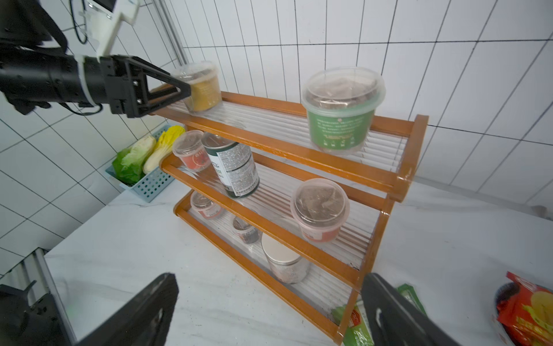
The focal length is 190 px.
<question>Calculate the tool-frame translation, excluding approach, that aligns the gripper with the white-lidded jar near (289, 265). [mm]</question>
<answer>30 millimeters right, 193 millimeters down.</answer>
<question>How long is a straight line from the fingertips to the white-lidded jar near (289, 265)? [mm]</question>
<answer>258 millimeters.</answer>
